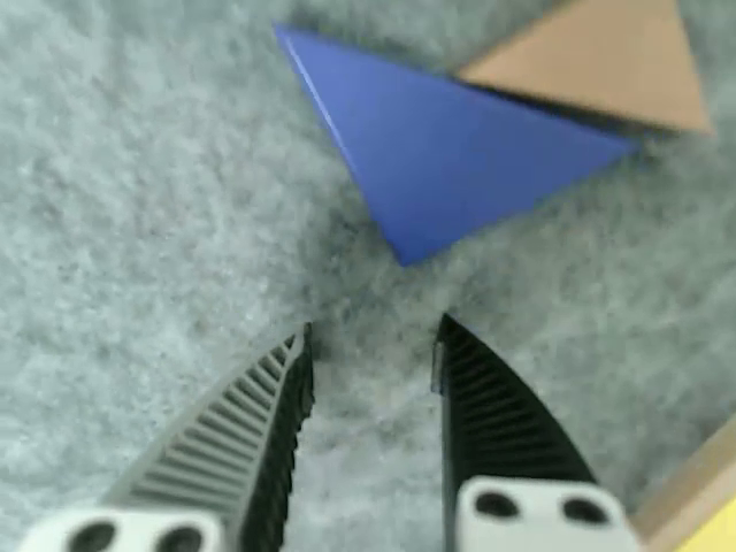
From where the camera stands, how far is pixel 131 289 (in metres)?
0.111

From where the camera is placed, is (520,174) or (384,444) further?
(384,444)

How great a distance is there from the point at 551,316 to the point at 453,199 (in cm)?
3.9

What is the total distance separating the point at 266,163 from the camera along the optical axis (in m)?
0.101

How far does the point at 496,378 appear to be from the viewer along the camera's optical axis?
103 millimetres

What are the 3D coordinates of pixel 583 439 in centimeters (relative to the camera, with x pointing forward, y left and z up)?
(13.4, -5.6, -4.1)

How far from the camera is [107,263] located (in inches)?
4.28

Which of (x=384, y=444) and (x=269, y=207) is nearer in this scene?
(x=269, y=207)

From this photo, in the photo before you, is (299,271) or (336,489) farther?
(336,489)

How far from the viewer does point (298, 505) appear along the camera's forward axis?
140 mm

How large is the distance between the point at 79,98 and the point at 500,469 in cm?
9.8

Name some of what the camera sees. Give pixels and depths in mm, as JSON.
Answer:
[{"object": "dark blue triangle", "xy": [450, 161], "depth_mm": 96}, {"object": "tan triangle", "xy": [598, 58], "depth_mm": 88}]

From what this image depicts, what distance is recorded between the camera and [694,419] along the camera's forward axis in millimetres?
132

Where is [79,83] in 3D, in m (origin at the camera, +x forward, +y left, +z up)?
(0.094, 0.051, 0.035)

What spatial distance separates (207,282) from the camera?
11.1 cm

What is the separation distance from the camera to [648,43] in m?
0.088

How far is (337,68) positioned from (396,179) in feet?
0.072
